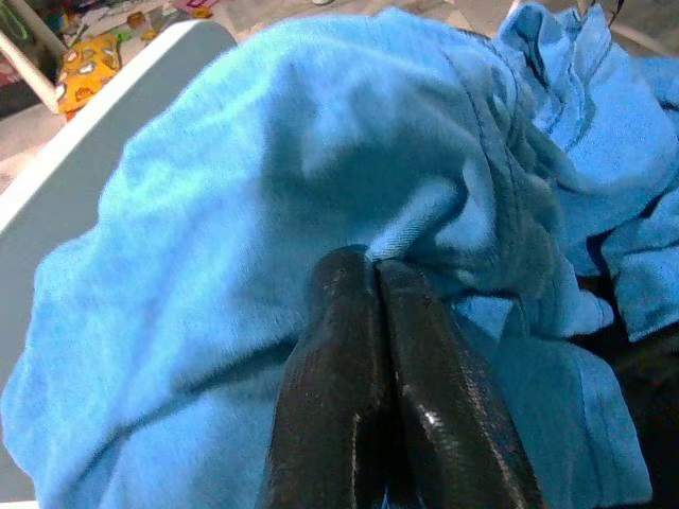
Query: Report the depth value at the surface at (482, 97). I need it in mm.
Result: 112
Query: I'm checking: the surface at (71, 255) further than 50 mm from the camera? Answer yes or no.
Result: yes
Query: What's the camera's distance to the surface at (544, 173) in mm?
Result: 162
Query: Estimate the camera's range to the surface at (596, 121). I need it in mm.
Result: 197
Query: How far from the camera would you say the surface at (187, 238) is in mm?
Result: 103
